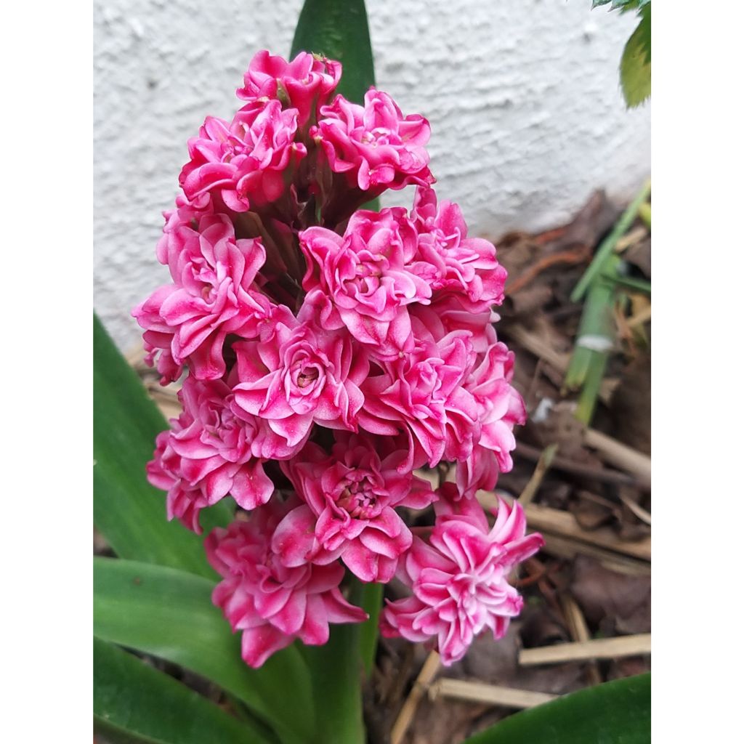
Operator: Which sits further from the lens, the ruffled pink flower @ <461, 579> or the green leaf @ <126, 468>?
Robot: the green leaf
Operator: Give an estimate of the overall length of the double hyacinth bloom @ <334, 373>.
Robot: about 5.0 inches
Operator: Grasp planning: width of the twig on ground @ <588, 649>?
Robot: about 0.2 inches
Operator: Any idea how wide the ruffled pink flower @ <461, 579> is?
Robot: about 1.6 inches
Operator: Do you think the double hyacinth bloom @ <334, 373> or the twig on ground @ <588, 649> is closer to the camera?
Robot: the double hyacinth bloom
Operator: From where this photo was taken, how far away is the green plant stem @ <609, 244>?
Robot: about 15.4 inches
